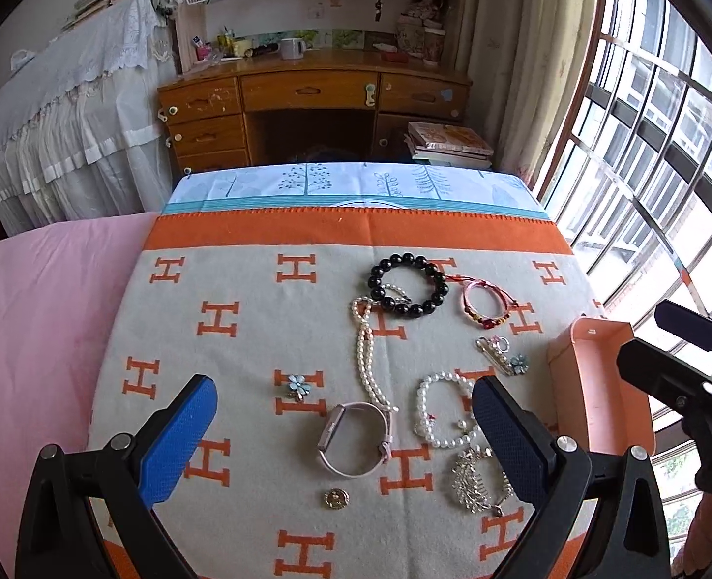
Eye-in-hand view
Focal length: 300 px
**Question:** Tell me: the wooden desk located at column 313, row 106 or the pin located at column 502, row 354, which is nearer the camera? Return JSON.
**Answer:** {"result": "pin"}

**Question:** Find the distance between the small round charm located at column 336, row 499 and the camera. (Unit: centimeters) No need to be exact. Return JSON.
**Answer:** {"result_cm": 20}

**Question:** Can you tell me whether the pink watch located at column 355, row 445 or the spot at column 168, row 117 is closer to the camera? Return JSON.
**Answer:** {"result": "pink watch located at column 355, row 445"}

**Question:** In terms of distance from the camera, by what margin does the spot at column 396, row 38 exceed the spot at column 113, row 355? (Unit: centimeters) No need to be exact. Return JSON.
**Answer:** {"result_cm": 83}

